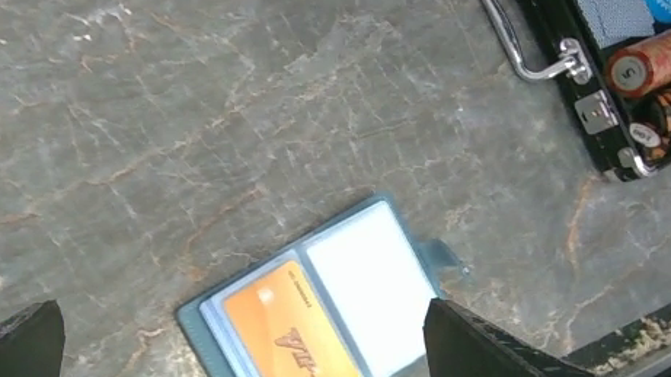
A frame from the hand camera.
the orange credit card at (278, 316) separation from fingertips (millimeters): 217
